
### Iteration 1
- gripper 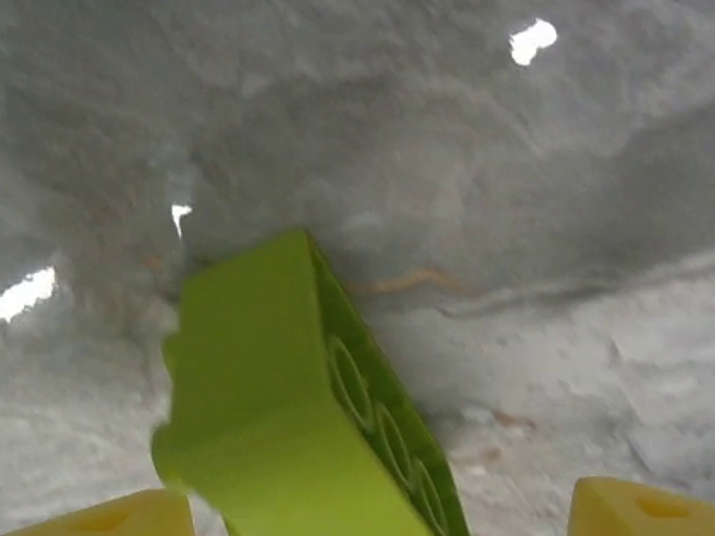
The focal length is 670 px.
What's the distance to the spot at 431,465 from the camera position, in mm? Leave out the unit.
116
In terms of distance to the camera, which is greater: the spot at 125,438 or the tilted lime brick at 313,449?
spot at 125,438

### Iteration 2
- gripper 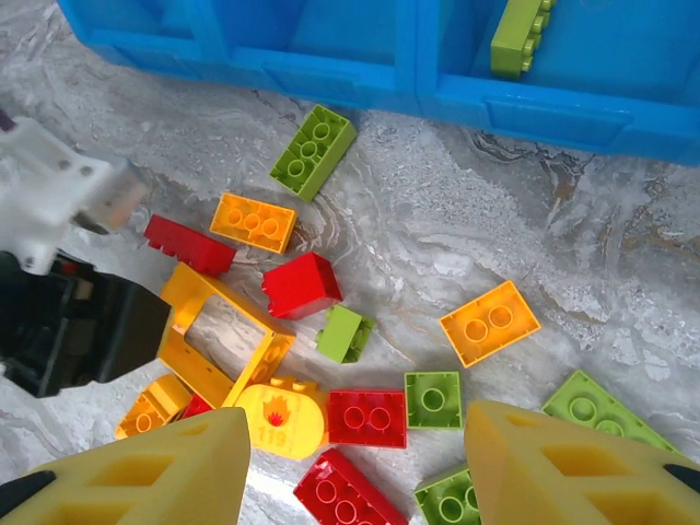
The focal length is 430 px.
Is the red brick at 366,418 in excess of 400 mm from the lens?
No
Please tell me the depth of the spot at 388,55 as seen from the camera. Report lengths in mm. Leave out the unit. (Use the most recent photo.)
317
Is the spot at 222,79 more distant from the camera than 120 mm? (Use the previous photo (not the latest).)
No

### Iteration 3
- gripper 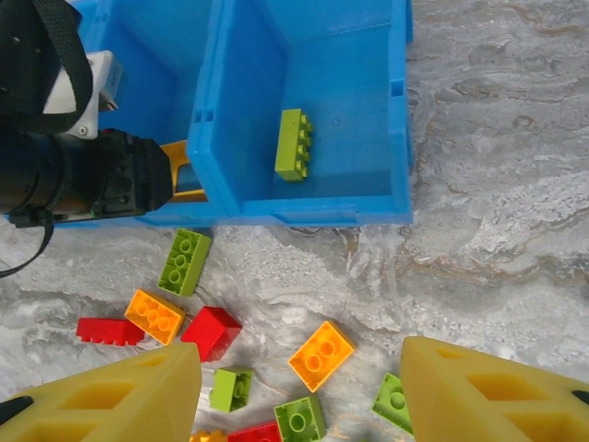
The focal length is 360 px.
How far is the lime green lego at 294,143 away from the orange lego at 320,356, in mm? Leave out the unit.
189
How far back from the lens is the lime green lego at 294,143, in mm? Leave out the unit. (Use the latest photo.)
335
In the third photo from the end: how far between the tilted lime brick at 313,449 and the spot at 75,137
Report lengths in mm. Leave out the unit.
46

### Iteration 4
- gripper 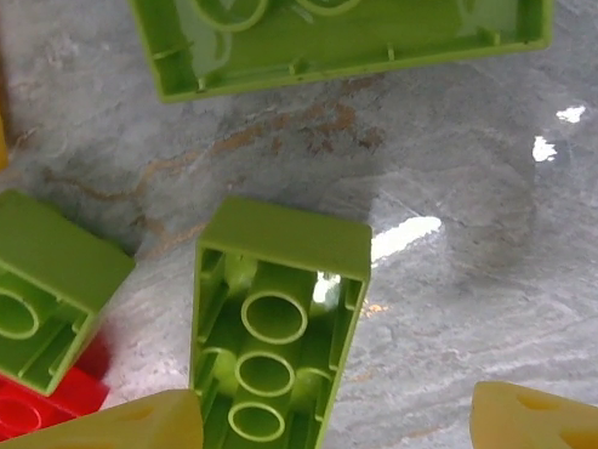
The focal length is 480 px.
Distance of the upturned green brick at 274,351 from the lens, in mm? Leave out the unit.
97
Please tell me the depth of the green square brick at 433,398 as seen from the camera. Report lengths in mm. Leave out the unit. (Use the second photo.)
249
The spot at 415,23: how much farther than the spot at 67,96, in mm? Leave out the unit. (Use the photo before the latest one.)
166
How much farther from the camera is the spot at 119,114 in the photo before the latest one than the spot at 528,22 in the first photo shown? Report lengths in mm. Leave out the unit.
300
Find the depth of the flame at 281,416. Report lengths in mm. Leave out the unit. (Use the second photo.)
262
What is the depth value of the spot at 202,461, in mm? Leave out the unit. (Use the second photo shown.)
69
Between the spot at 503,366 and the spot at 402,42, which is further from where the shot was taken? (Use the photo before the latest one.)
spot at 402,42
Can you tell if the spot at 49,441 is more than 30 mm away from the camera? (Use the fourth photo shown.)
Yes
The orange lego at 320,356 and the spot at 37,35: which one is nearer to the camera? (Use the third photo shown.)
spot at 37,35
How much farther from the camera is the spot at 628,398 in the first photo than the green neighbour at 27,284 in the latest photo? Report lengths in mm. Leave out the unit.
25
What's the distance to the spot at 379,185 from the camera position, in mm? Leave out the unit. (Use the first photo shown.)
89
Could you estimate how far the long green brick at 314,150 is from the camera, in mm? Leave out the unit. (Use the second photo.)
313
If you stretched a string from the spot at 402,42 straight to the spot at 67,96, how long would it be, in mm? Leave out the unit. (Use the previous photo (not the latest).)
207
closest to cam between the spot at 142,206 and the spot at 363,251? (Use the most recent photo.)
spot at 363,251
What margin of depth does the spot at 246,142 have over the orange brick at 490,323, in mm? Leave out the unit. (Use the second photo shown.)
105
